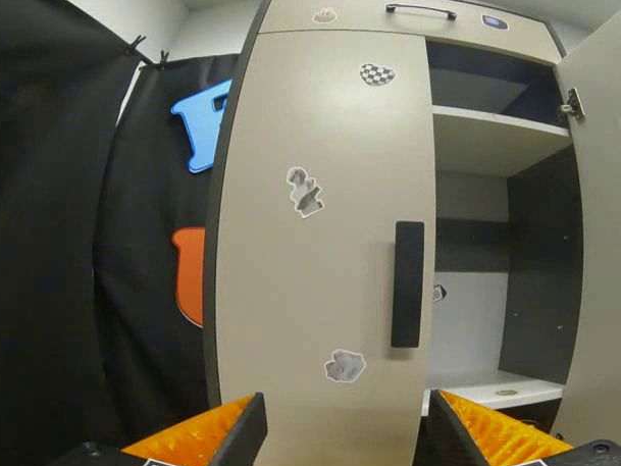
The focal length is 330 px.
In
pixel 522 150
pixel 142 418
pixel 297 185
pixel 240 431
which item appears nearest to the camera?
pixel 240 431

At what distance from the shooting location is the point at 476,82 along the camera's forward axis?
1.555ft

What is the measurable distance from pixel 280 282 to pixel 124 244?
63.2 cm

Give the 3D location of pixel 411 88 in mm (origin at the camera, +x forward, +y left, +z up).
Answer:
(358, -118, 209)

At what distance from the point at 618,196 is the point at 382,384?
1.277 feet

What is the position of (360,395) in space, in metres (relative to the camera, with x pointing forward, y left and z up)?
(0.321, -0.051, -0.206)

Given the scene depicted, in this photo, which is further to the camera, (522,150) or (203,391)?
(203,391)

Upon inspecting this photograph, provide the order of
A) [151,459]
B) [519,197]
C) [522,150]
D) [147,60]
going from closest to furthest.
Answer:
[151,459], [522,150], [519,197], [147,60]

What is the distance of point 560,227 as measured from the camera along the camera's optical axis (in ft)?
1.379

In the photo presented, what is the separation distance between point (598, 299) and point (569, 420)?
21.4cm

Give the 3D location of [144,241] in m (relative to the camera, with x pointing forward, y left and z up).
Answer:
(0.781, 0.439, -0.016)

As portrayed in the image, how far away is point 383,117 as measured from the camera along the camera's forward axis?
0.355 metres

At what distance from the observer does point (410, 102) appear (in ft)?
1.165

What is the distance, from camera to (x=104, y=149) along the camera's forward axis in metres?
0.745

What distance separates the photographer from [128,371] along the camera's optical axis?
2.347 ft

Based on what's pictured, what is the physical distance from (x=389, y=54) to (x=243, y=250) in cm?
33.9

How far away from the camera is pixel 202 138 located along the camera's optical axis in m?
0.852

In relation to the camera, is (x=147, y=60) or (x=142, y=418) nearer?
(x=142, y=418)

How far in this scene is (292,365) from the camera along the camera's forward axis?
332mm

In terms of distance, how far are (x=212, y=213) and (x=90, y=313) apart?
59.7 cm

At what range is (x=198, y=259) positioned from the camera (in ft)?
2.576

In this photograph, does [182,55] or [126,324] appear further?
[182,55]

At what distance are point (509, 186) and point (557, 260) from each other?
25.5cm
